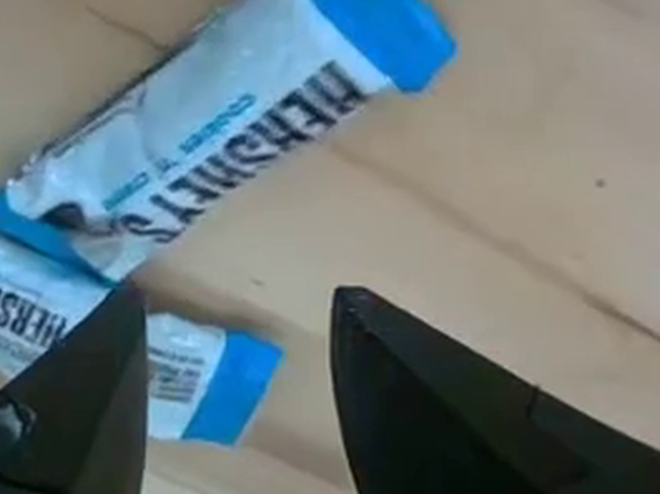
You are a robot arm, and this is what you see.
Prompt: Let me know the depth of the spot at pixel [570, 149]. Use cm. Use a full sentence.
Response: From the look of it, the spot at pixel [570, 149] is 15.5 cm from the camera.

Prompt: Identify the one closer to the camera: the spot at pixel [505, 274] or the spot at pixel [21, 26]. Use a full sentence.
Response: Of the two, the spot at pixel [505, 274] and the spot at pixel [21, 26], the one nearest the camera is the spot at pixel [21, 26].

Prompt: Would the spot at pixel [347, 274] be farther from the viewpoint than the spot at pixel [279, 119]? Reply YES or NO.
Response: YES

